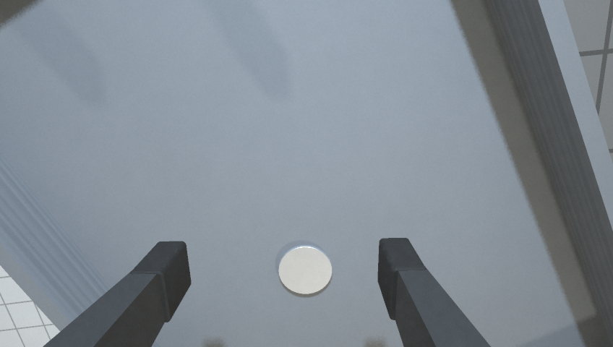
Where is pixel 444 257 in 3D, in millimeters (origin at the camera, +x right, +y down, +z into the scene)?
(64, 39, 155)

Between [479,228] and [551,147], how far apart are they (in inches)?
1.74

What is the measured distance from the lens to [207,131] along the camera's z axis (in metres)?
0.139

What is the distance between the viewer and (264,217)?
150 millimetres

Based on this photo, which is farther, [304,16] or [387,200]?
[387,200]

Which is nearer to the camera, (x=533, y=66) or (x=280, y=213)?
(x=533, y=66)

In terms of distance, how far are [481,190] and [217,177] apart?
0.378 feet

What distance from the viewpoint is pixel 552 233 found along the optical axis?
0.152m

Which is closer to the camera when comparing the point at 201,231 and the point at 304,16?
the point at 304,16

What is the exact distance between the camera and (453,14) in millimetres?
127

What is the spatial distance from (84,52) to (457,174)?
0.160 m

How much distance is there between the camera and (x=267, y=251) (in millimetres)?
155

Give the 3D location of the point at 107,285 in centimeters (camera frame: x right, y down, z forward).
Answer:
(-9.5, 5.3, 15.9)

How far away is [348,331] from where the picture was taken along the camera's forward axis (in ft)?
0.548

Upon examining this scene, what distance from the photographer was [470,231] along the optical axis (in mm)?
152

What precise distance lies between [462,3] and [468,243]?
0.331 ft

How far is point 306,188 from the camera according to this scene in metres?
0.146

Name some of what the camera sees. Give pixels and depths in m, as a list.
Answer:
- coin (305, 269): 0.155 m
- tray (307, 163): 0.143 m
